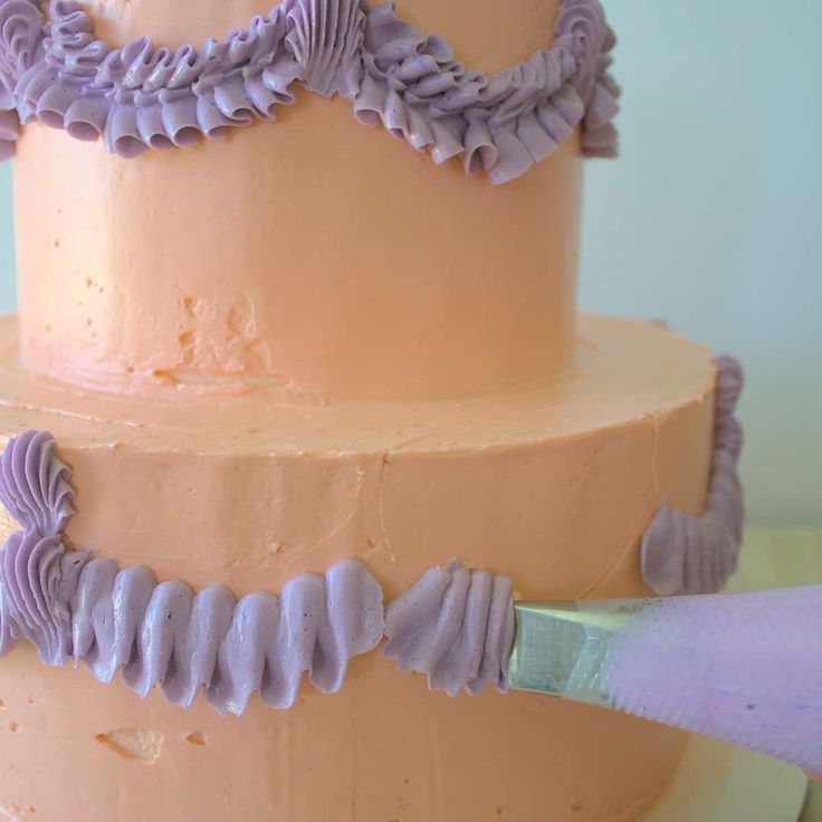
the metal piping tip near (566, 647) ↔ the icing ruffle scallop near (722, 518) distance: 71 millimetres
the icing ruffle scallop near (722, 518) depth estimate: 347 millimetres
